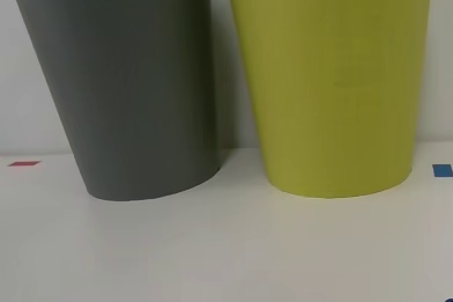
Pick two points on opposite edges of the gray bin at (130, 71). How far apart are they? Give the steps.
Actual size ~ 16.3 cm
Edges: (47, 81), (211, 74)
Size in the image = sqrt((211 - 47)**2 + (81 - 74)**2) = 164 px
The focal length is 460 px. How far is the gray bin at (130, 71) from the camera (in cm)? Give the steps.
Distance = focal length * actual size / size in the image = 460 * 16.3 / 164 = 45.7 cm
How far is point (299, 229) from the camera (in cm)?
38.3
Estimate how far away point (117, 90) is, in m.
0.427
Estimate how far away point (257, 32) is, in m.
0.396
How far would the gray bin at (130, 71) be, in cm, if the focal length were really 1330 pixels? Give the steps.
Distance = focal length * actual size / size in the image = 1330 * 16.3 / 164 = 132.2 cm
